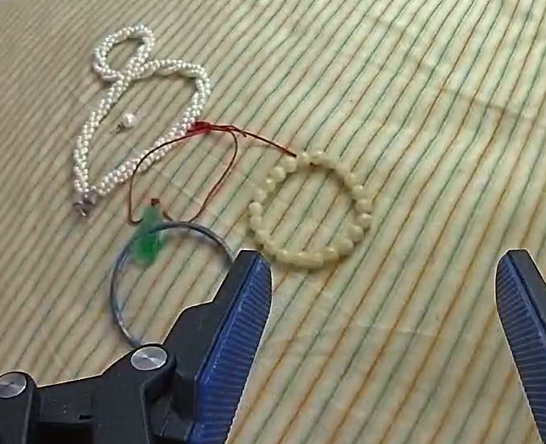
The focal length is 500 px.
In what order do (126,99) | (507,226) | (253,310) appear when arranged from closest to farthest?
1. (253,310)
2. (507,226)
3. (126,99)

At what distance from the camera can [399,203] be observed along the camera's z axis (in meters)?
0.236

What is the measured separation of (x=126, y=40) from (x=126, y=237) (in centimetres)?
14.9

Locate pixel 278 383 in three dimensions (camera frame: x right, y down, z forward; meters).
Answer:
(0.000, 0.072, 0.216)

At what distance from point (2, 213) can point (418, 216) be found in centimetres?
25.2

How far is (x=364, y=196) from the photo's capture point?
0.239 m

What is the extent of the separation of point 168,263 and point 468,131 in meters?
0.169

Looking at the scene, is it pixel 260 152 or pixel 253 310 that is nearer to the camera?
pixel 253 310

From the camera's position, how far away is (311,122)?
264 mm

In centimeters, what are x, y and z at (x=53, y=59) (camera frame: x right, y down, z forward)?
(-16.8, -11.0, 33.4)

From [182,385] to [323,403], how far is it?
14.3 centimetres

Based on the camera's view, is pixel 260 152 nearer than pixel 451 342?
No

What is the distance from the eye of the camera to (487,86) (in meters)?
0.250

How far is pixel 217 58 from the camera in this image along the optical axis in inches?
11.86

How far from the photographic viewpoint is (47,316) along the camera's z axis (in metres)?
0.256

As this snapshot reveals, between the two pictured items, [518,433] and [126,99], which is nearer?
[518,433]

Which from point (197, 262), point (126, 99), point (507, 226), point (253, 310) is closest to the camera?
point (253, 310)

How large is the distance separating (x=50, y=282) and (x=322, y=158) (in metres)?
0.167

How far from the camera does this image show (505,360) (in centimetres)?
19.5

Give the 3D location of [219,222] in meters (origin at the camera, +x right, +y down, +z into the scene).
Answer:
(-0.027, 0.000, 0.253)

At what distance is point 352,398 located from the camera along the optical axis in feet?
0.677

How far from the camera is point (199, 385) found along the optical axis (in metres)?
0.080

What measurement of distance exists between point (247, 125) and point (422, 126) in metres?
0.095
